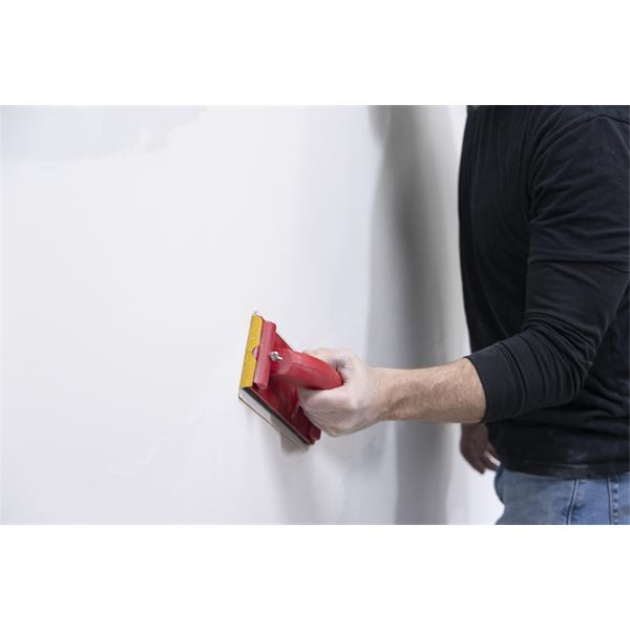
(1) Camera distance of the sleeve cuff? (Unit: metres)
Solution: 1.43 metres
(2) Jaw opening for the red plastic grip? (Unit: metres)
Solution: 0.04 metres
(3) How long do you think the sleeve cuff is? (Unit: metres)
Solution: 0.10 metres
(4) Let me know the depth of the black long sleeve shirt. (Unit: metres)
Solution: 1.45 metres
